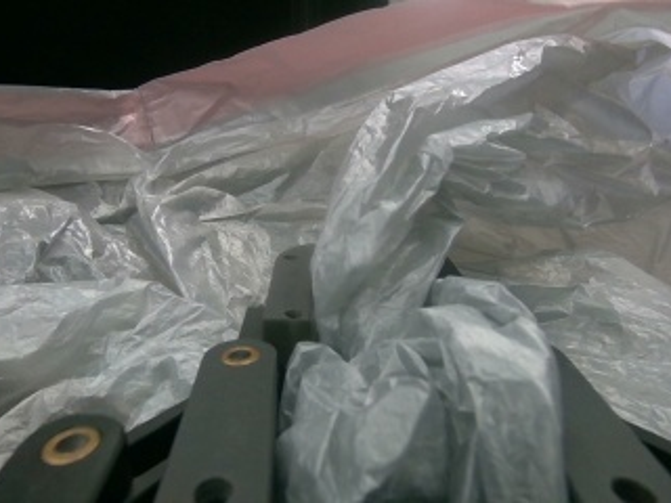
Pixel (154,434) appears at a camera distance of 0.07 meters.
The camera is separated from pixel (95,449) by 0.05 meters.
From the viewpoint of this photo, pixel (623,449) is 0.06 meters away.
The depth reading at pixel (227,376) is 0.07 meters.
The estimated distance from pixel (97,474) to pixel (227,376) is 0.02 meters.
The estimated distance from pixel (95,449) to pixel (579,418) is 0.06 meters.
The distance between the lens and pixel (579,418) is 0.06 meters.
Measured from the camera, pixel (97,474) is 0.05 meters away.
